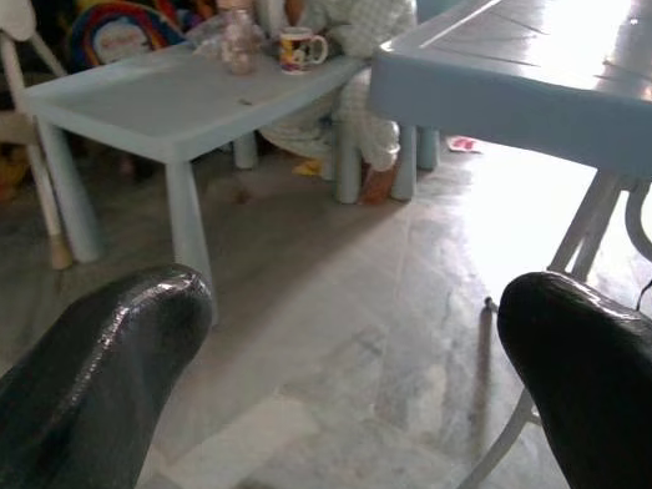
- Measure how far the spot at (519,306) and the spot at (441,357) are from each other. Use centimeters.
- around 103.3 cm
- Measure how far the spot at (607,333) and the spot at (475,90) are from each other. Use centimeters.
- around 26.7 cm
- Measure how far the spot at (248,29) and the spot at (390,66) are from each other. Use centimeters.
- around 94.1 cm
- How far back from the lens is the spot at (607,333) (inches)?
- around 2.9 in
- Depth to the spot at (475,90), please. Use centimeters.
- around 31.4 cm
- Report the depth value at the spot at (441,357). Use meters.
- around 1.083 m
